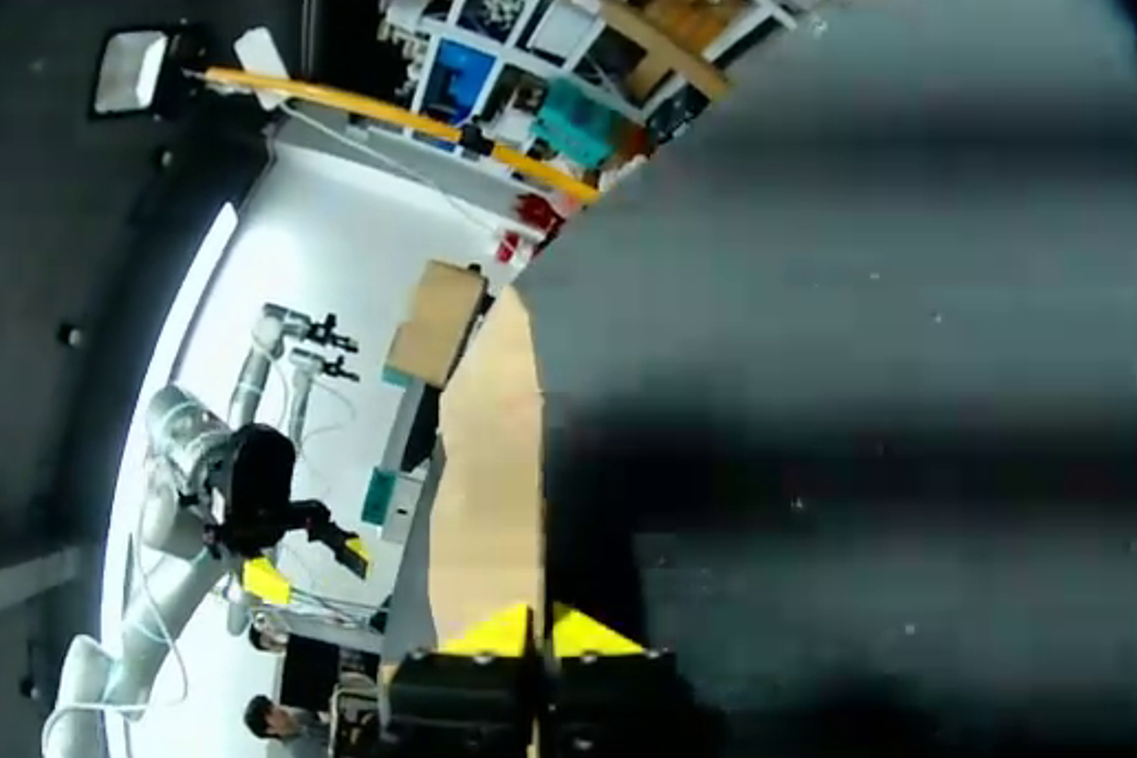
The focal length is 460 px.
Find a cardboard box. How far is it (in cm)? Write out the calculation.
Position in the image: (428, 342)
Edges: (415, 376), (459, 268)
Apparent span = sqrt((459 - 415)^2 + (376 - 268)^2) = 117 px
Actual span: about 34.7 cm
Distance = focal length * actual span / apparent span = 460 * 34.7 / 117 = 136.4 cm
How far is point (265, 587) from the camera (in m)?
0.278
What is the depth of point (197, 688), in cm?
236.7
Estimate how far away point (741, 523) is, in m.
0.151
